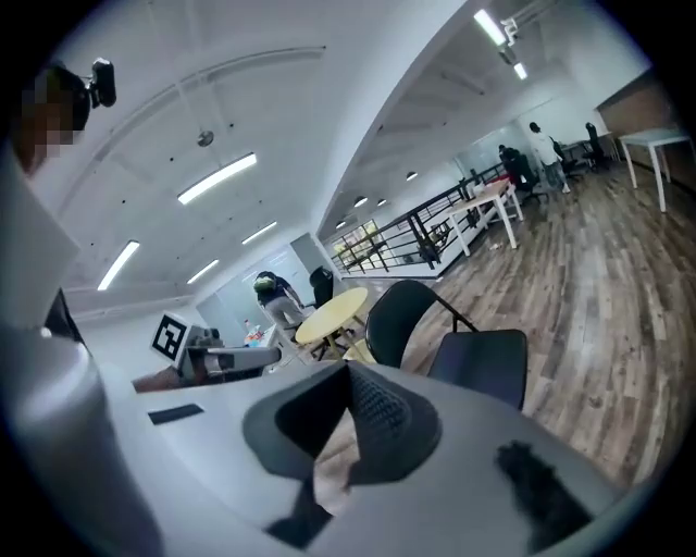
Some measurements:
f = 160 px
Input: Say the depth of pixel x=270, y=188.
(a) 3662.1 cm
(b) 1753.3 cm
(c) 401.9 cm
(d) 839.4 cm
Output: (c) 401.9 cm
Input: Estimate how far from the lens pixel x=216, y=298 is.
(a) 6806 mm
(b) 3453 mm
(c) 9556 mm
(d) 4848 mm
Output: (d) 4848 mm
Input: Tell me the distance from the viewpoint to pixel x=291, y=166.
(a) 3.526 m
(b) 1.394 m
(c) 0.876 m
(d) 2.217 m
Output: (a) 3.526 m
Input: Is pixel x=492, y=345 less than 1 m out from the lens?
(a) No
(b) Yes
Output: (b) Yes
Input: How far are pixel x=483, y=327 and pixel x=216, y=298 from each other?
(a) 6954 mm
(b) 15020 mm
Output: (a) 6954 mm
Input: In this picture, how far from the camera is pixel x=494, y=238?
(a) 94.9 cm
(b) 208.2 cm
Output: (b) 208.2 cm
